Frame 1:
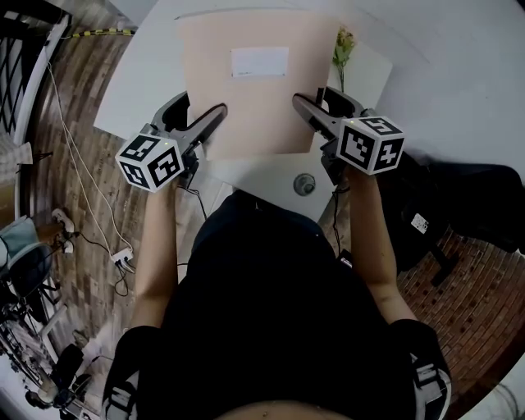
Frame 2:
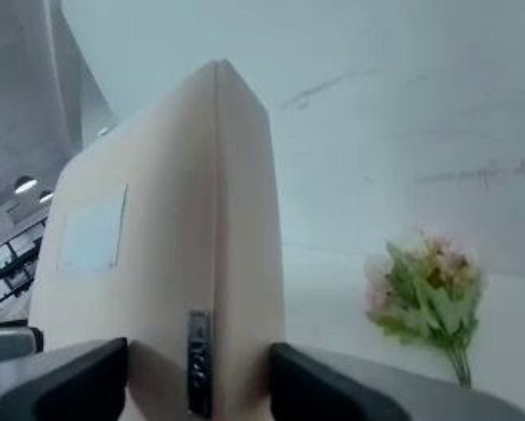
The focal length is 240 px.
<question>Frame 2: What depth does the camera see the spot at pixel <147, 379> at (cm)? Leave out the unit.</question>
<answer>9.1</answer>
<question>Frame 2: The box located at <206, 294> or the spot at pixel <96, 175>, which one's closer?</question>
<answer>box located at <206, 294></answer>
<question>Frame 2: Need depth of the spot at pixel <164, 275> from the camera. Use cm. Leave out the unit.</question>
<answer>10.4</answer>
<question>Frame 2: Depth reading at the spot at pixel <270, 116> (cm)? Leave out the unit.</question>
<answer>43.6</answer>
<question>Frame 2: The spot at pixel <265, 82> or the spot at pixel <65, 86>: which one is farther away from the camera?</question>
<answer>spot at pixel <65, 86></answer>
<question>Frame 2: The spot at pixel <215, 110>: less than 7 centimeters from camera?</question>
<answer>No</answer>
